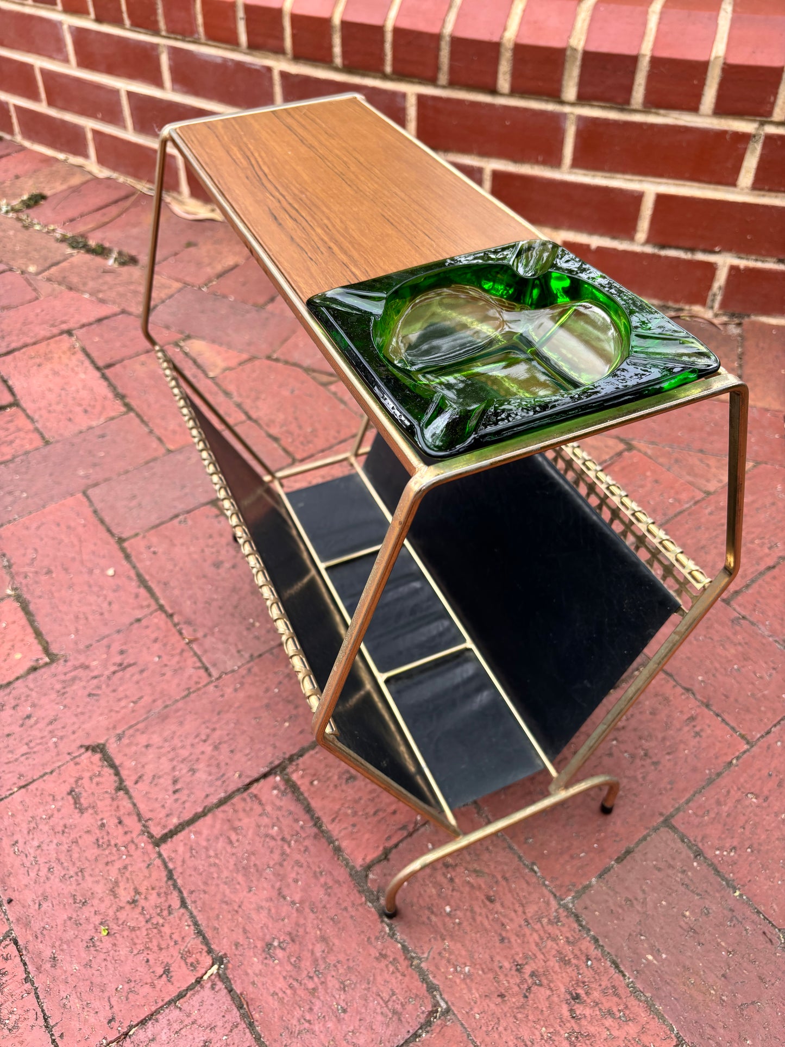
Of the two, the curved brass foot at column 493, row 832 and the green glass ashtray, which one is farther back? The curved brass foot is the more distant one.
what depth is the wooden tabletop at Maybe 0.680 meters.
